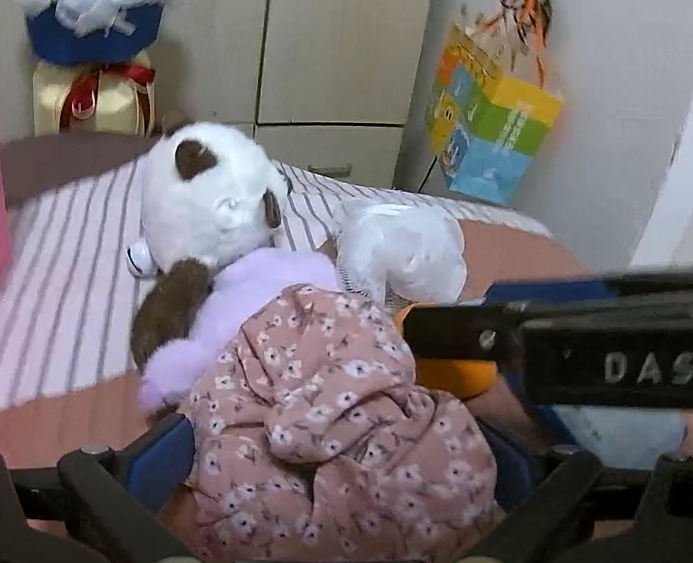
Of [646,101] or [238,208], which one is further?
[646,101]

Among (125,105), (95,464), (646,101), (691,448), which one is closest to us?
(95,464)

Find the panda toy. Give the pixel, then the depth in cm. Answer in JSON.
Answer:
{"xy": [210, 201], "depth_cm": 21.8}

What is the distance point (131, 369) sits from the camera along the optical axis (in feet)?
0.65

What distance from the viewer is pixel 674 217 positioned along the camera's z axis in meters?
0.57

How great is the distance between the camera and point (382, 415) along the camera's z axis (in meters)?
0.12

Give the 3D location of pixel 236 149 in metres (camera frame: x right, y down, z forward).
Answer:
(-0.051, -0.063, 0.233)

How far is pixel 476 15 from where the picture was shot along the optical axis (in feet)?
2.58

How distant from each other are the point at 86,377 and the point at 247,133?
867mm

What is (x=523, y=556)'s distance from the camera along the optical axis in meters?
0.06

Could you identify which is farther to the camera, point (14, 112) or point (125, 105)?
point (14, 112)

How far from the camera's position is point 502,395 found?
0.23 meters

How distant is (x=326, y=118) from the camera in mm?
1033

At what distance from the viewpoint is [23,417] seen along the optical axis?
16.4 centimetres

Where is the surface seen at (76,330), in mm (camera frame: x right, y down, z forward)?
(-122, 21, 208)

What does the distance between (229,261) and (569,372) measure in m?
0.16

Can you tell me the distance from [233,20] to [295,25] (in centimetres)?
12.1

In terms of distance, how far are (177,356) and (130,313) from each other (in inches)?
2.75
